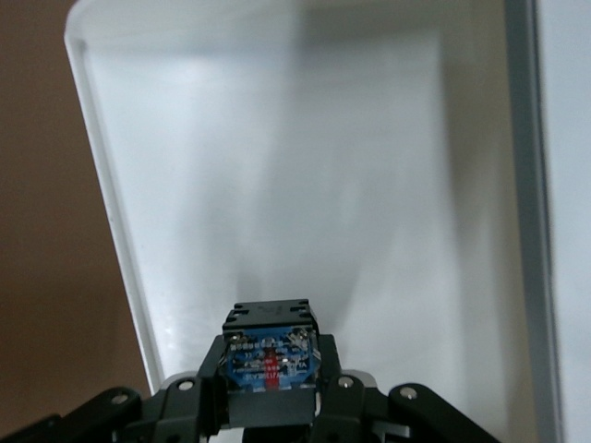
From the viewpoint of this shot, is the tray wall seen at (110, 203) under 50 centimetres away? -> Yes
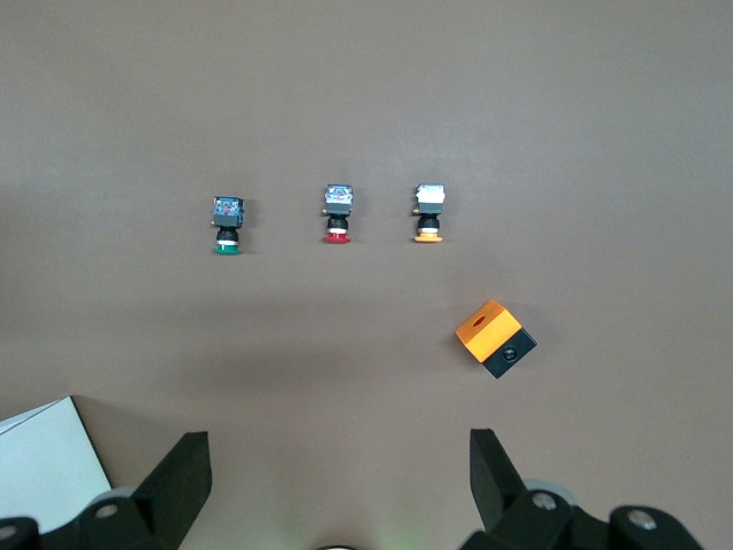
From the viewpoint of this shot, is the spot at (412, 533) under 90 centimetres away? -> Yes
